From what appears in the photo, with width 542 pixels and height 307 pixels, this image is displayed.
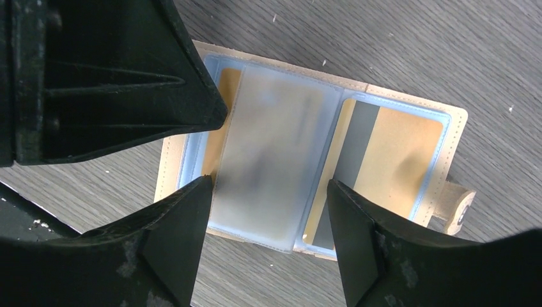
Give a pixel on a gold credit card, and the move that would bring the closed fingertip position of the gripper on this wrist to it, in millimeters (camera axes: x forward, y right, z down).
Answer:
(402, 153), offset (2, 75, -17)

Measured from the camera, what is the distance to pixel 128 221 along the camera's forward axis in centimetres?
8.9

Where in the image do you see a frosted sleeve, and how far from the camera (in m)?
[268,153], 0.154 m

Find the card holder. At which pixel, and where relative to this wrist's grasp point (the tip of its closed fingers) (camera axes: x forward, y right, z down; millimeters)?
(457, 128), offset (0, 104, -31)

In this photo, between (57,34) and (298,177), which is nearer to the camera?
(57,34)

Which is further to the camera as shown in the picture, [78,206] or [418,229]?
[78,206]

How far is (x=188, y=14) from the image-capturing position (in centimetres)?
14.5

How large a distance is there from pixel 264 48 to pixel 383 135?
7.9 centimetres

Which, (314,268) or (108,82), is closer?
(108,82)

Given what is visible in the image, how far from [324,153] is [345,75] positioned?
4.3 cm

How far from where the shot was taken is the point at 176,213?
0.098 metres

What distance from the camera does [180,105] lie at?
11.0 centimetres

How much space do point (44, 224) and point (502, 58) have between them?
0.930ft

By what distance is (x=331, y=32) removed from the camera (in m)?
0.144

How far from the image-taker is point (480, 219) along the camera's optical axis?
162mm

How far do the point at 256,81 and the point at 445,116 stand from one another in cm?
10.4

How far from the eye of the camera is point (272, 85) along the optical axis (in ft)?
0.484

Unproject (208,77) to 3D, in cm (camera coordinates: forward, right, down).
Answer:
(11.1, -2.6, -3.1)

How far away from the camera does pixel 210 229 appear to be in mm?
168

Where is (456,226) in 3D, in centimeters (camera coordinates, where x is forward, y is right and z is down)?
(15.1, 10.1, 4.0)
